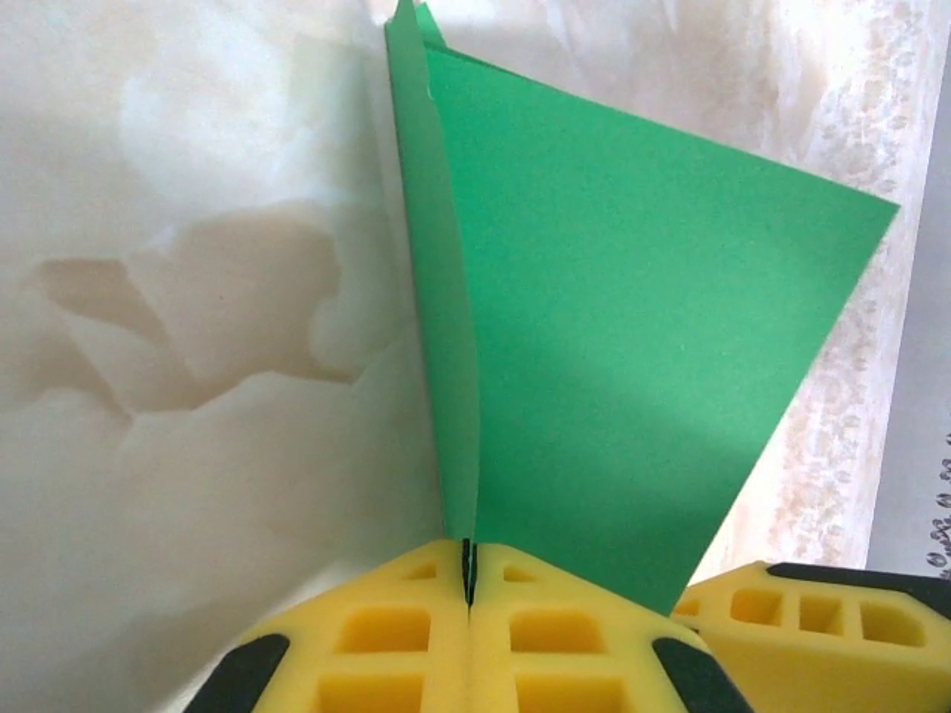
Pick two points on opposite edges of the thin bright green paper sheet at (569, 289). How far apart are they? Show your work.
Physical span ≈ 7.4 cm
Opposite edges: (477, 509), (641, 119)
Span in the image = √((641 - 477)² + (509 - 119)²) = 423 px
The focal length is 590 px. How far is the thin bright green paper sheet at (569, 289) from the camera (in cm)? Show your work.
Distance = focal length · physical span / span in the image = 590 · 7.4 / 423 = 10.3 cm
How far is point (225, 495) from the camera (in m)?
0.085
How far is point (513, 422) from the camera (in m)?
0.106
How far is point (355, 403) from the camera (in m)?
0.100
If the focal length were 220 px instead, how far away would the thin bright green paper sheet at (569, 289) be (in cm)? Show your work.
Distance = focal length · physical span / span in the image = 220 · 7.4 / 423 = 3.8 cm
